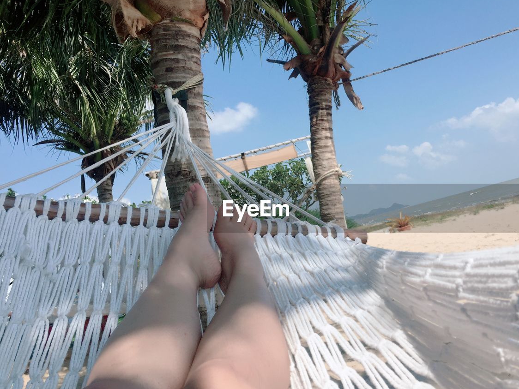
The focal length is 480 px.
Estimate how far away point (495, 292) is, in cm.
93.2
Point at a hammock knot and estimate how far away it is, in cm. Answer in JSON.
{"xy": [178, 128], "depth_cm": 156.6}
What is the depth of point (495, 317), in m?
0.919
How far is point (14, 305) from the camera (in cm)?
110.6
